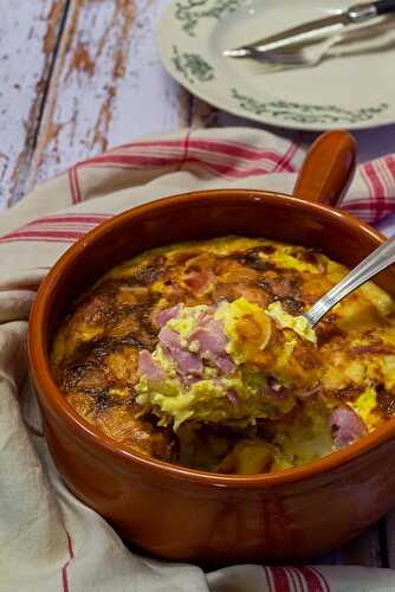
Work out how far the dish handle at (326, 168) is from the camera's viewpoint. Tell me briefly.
About 865 millimetres from the camera.
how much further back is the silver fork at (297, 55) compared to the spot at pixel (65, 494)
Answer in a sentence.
The silver fork at (297, 55) is farther by 321 millimetres.
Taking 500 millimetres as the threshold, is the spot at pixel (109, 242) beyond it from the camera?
Yes
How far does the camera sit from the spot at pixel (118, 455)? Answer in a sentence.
The camera is 699 millimetres from the spot at pixel (118, 455).
